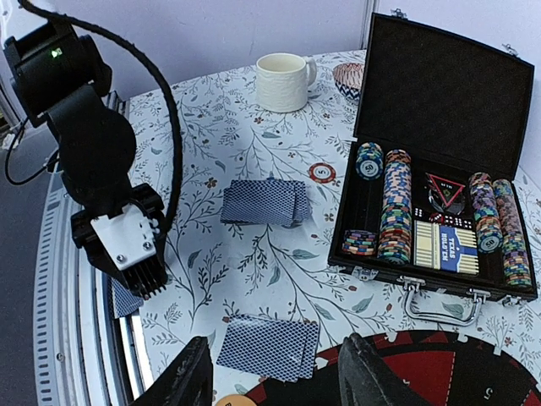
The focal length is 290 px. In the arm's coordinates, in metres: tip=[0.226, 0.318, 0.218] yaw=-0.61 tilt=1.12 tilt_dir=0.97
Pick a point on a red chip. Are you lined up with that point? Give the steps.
Red chip: pixel (322, 172)
Where the gripper would land if lowered vertically: (281, 380)
Offset right in the image ≈ 0.068 m
Offset up in the image ≈ 0.281 m
Image right, in the arm's axes = (cos(yaw), sin(yaw)) = (cos(-0.61), sin(-0.61)) = (0.820, -0.573)
Image up, in the arm's axes = (-sin(yaw), cos(yaw)) = (0.573, 0.820)
Move = offset right × image right + offset up × image up = 0.068 × (0.820, -0.573) + 0.281 × (0.573, 0.820) = (0.217, 0.191) m
New position = tip + move = (0.226, 0.318) + (0.217, 0.191) = (0.443, 0.509) m
Length of the move = √(0.217² + 0.191²) = 0.289 m
Lined up (within 0.02 m)? 0.289 ≥ 0.02, so no
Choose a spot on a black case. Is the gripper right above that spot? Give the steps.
Black case: pixel (445, 97)
Where the gripper would land if lowered vertically: (281, 380)
Offset right in the image ≈ 0.268 m
Offset up in the image ≈ 0.337 m
Image right, in the arm's axes = (cos(yaw), sin(yaw)) = (cos(-0.61), sin(-0.61)) = (0.820, -0.573)
Image up, in the arm's axes = (-sin(yaw), cos(yaw)) = (0.573, 0.820)
Move = offset right × image right + offset up × image up = 0.268 × (0.820, -0.573) + 0.337 × (0.573, 0.820) = (0.413, 0.123) m
New position = tip + move = (0.226, 0.318) + (0.413, 0.123) = (0.639, 0.441) m
Length of the move = √(0.413² + 0.123²) = 0.431 m
Lined up (within 0.02 m)? 0.431 ≥ 0.02, so no
